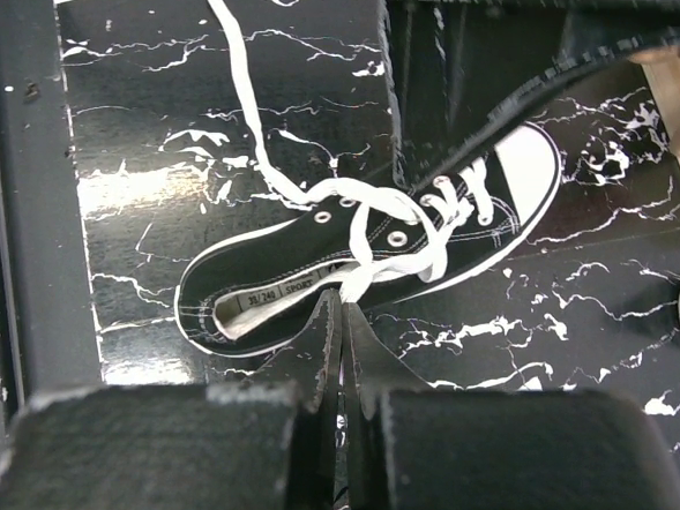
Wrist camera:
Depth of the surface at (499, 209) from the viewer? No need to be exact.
27 cm.
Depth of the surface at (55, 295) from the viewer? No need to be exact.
24 cm.
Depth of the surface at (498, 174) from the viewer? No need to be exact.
27 cm.
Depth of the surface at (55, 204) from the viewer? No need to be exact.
25 cm.
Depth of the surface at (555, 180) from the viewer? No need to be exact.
29 cm.
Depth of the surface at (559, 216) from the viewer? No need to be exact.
33 cm.
